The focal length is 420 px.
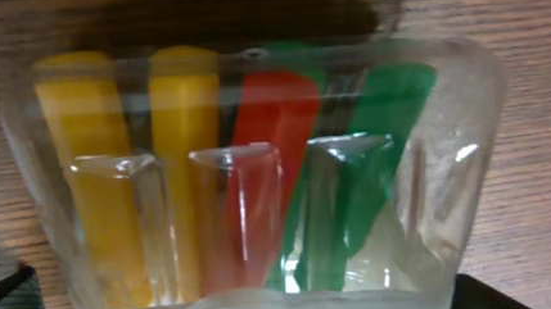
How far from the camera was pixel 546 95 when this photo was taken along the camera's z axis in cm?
9.9

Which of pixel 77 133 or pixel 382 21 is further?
pixel 382 21

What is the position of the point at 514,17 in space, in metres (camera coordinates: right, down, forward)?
(0.047, -0.027, 0.086)

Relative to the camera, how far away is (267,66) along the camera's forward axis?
61 mm

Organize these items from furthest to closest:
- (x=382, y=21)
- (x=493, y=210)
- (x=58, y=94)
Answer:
(x=493, y=210), (x=382, y=21), (x=58, y=94)

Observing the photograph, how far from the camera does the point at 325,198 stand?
0.221ft

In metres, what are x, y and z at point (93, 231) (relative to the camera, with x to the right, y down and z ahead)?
(-0.029, 0.012, 0.064)

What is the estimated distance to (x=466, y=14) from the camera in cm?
8.3

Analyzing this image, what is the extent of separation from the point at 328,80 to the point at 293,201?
0.064 feet

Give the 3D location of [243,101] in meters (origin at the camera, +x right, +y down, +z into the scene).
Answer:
(-0.005, -0.008, 0.060)

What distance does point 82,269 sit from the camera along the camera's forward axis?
0.067 m

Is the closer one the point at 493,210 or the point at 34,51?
the point at 34,51

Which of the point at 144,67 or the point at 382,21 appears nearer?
the point at 144,67

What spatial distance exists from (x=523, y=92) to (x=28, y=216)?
0.110m

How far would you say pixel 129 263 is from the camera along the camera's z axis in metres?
0.066

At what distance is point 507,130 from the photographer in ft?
0.333

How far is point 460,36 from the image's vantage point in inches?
3.34

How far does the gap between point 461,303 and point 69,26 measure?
0.093 metres

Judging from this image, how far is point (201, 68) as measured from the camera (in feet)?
0.195

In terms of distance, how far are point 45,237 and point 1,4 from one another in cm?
5.0

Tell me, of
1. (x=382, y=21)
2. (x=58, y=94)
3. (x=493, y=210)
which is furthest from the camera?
(x=493, y=210)

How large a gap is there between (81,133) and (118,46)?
0.019 metres
